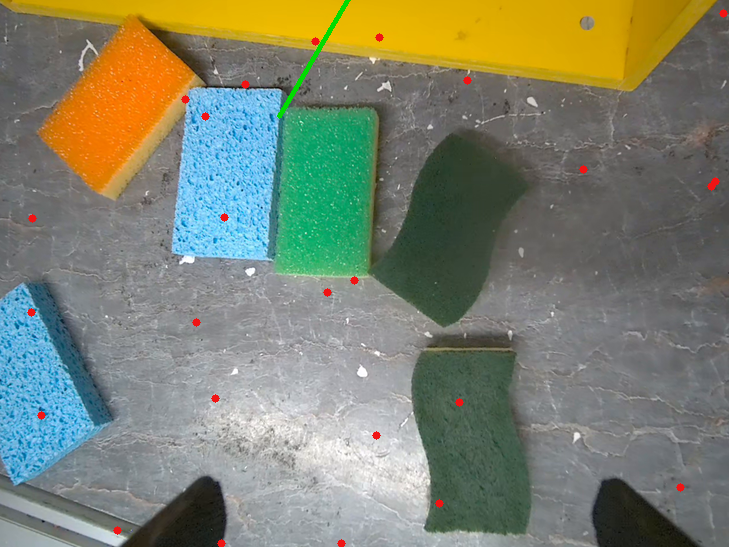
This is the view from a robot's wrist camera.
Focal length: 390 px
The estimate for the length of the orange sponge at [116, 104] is 0.114 m.
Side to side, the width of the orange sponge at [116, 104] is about 0.076 m.
